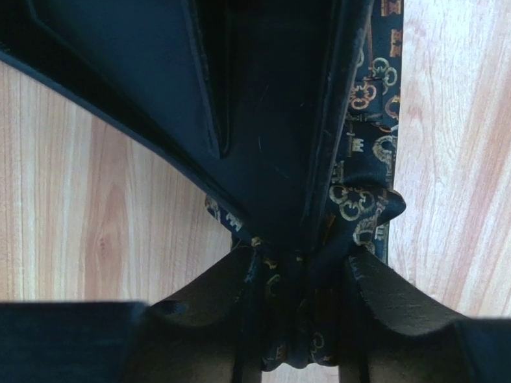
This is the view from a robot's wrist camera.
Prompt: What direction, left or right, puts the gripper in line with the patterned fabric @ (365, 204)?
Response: right

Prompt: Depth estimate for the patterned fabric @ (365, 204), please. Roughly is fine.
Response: ~117 millimetres

